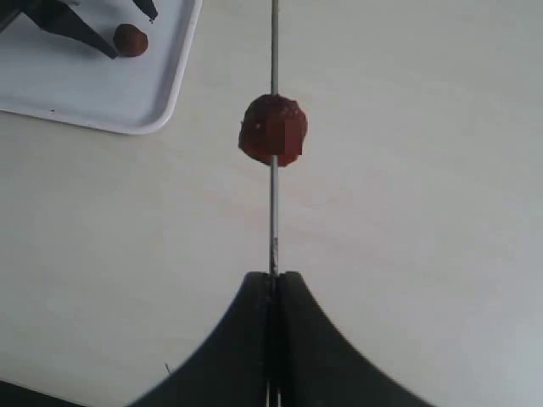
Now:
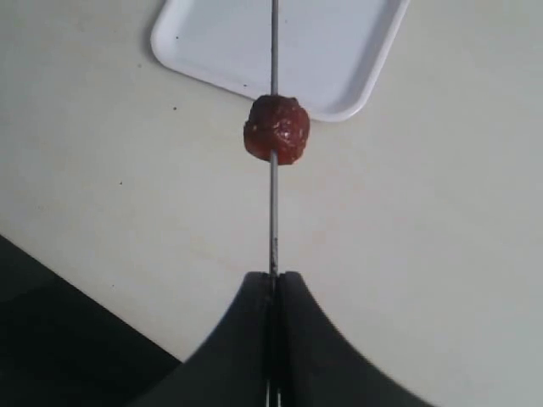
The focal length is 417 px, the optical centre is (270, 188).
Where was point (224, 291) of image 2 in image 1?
[66, 313]
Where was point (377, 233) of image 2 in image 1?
[206, 224]
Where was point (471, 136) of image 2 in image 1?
hidden
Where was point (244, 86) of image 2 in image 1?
[52, 111]
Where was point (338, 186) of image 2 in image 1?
[164, 190]
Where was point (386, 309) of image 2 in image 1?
[223, 288]
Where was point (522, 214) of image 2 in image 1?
[316, 184]
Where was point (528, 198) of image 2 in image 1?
[318, 171]
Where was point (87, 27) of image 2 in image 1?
out of view
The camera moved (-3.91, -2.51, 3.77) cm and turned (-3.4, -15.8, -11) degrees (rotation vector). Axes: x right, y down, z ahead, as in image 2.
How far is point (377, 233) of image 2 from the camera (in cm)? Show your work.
Match in image 1: (206, 224)
Lens distortion: small
Corrected for the turn = (206, 224) rotated by (3.4, 15.8, 11) degrees = (318, 197)
Parallax in x = 318 - 377 = -59 px
Pixels from centre = 318 - 270 = 48 px
Depth = (focal length * move right - pixels from centre * move ahead) / parallax = (417 * (-3.91) - 48 * 3.77) / (-59) = (-1630.47 - 180.96) / (-59) = -1811.43 / (-59) = 30.7 cm
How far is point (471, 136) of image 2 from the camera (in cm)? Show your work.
Match in image 1: hidden, so can't triangulate
Depth by eye ~ 30.9 cm
